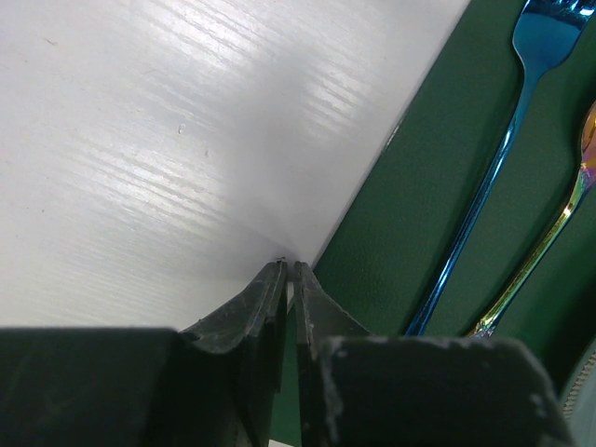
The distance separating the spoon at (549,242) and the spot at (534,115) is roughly 5.5 centimetres.
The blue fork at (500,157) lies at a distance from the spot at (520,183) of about 1.8 centimetres.
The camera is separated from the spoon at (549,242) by 15.5 centimetres.
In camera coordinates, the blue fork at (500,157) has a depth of 14.0 centimetres.
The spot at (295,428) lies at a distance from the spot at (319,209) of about 11.4 centimetres.
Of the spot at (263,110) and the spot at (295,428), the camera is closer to the spot at (263,110).
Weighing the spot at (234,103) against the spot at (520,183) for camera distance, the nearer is the spot at (234,103).
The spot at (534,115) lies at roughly 13.9 centimetres from the camera.
